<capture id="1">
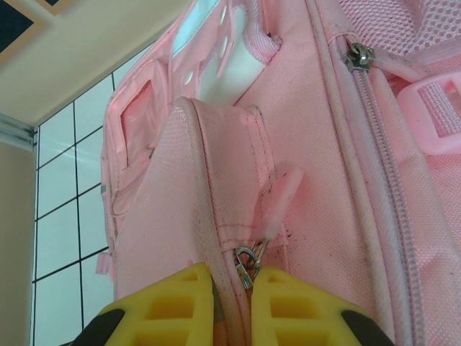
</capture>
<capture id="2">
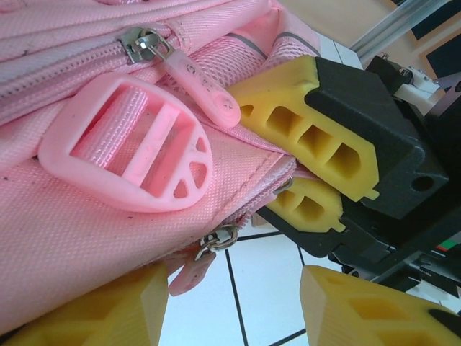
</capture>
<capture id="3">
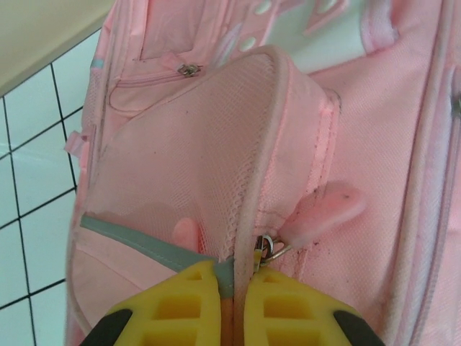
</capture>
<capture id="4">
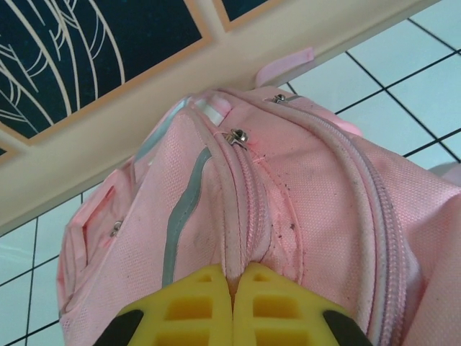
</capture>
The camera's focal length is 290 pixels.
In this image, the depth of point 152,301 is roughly 68 mm.
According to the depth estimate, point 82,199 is 493 mm from the camera.
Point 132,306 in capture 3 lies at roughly 66 mm from the camera.
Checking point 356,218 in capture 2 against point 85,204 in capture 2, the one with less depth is point 85,204 in capture 2.
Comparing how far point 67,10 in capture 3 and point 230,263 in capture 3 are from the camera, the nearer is point 230,263 in capture 3.
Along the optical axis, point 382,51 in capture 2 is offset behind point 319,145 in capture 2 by 601 mm.
